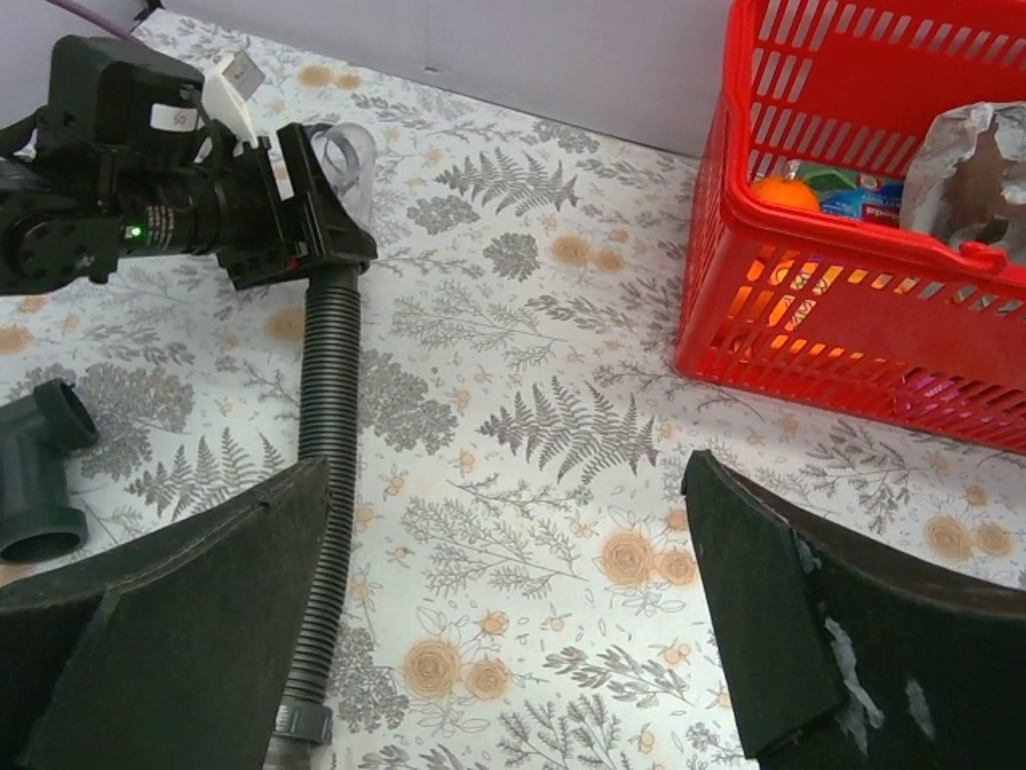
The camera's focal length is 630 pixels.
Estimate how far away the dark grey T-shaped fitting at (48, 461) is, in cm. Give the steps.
Real size ≈ 13.2 cm
Edges: (48, 382), (48, 559)
Size in the image = 559 − 382 = 177 px
Depth = focal length × real size / size in the image = 630 × 13.2 / 177 = 47.0 cm
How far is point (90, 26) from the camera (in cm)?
75.8
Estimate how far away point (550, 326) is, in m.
0.602
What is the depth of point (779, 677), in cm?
9.7
